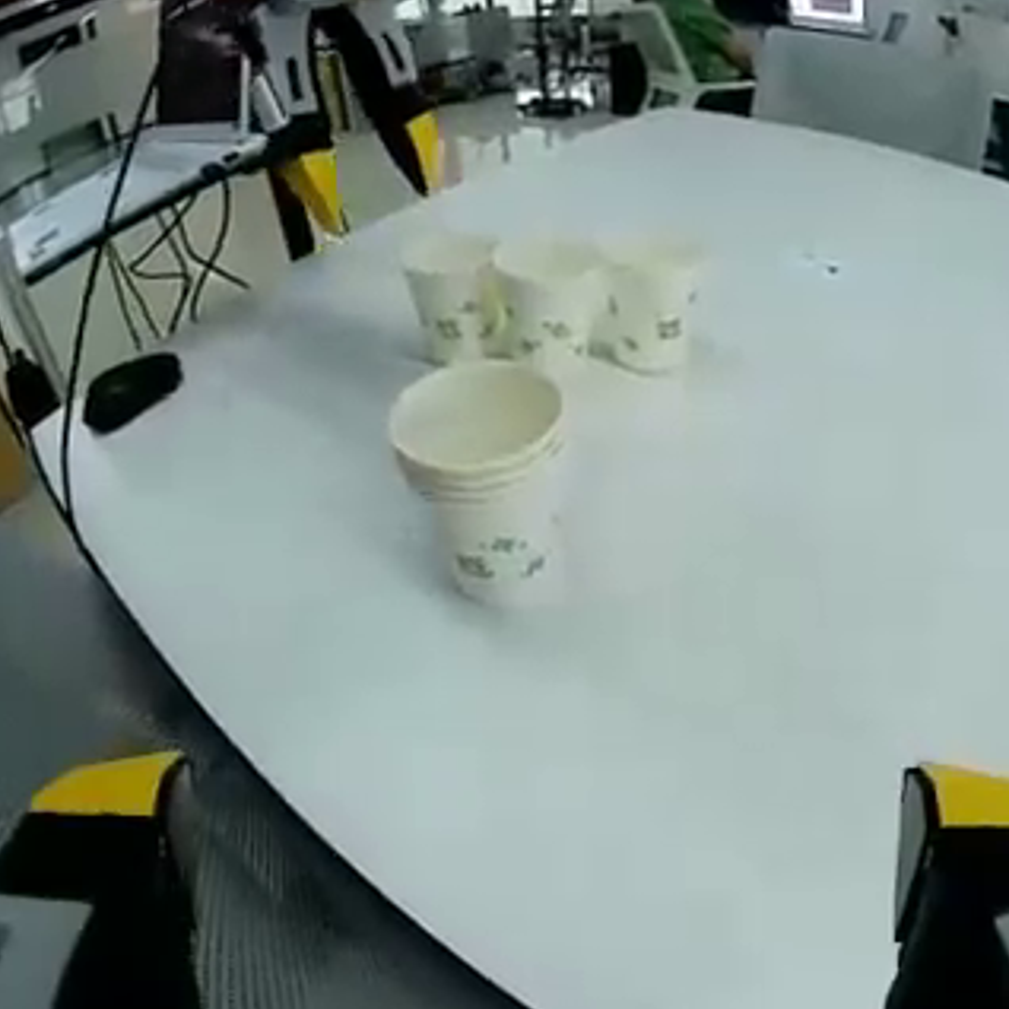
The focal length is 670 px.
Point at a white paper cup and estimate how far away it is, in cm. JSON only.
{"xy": [550, 277], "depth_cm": 40.6}
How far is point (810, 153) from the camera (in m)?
0.910
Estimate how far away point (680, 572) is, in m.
0.328
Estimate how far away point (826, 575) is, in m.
0.315
